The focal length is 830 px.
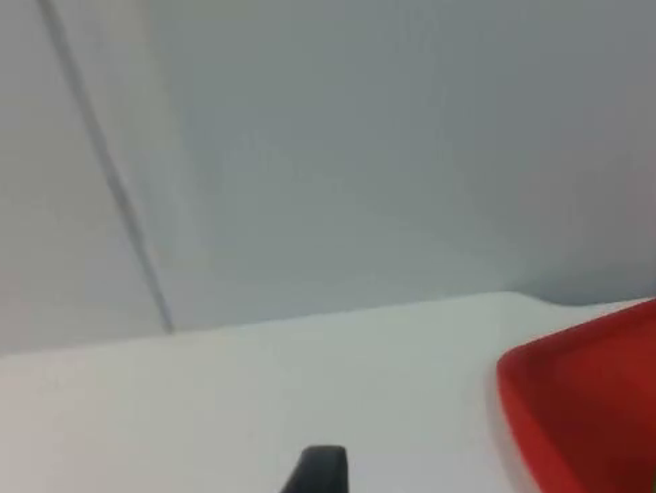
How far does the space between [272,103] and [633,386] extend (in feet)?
1.02

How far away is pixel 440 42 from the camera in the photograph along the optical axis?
498 mm

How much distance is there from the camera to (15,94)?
50.2cm

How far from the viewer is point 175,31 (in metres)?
0.48

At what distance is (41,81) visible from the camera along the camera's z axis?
498mm

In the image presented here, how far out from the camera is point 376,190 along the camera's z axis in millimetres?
572

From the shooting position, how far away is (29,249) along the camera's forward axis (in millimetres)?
585

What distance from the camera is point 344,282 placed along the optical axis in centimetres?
63.1

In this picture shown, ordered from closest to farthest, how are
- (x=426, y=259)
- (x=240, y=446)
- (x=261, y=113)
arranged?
(x=261, y=113), (x=240, y=446), (x=426, y=259)

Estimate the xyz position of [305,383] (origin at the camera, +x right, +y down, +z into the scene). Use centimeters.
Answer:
(-1.7, 10.1, 60.7)

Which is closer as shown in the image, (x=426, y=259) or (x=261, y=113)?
(x=261, y=113)

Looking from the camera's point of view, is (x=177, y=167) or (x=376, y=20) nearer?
(x=376, y=20)

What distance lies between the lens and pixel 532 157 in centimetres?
56.3

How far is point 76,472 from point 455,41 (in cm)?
37.5

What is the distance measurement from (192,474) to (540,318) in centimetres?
28.1

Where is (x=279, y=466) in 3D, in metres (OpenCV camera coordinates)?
(-0.033, 0.147, 0.554)

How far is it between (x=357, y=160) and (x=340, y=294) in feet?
0.42

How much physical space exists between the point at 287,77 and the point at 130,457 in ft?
0.91

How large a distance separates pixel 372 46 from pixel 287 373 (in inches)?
9.89

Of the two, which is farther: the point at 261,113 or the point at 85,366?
the point at 85,366

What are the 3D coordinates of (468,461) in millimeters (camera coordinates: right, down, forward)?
(93, 141, 539)

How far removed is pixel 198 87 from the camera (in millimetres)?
506

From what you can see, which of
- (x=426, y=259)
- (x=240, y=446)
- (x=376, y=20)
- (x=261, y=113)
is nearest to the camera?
(x=376, y=20)
